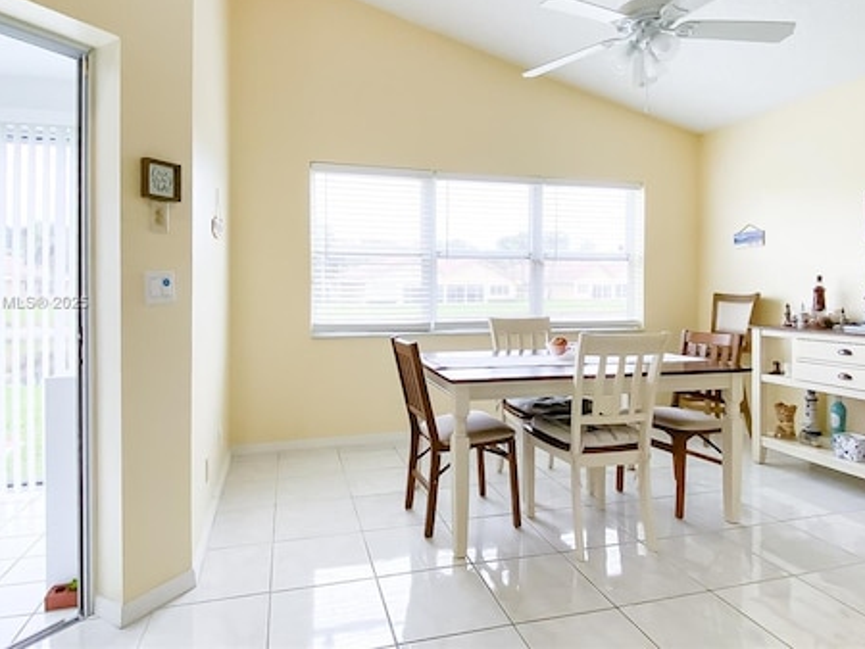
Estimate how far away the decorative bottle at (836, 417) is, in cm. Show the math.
Opposite edges: (838, 396), (838, 433)
Real size: about 23.4 cm
Size in the image = 433 - 396 = 37 px
Focal length: about 540 px
Depth = focal length * real size / size in the image = 540 * 23.4 / 37 = 341.5 cm
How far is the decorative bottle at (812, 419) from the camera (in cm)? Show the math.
Opposite edges: (811, 389), (811, 442)
Real size: about 34.2 cm
Size in the image = 442 - 389 = 53 px
Depth = focal length * real size / size in the image = 540 * 34.2 / 53 = 348.5 cm
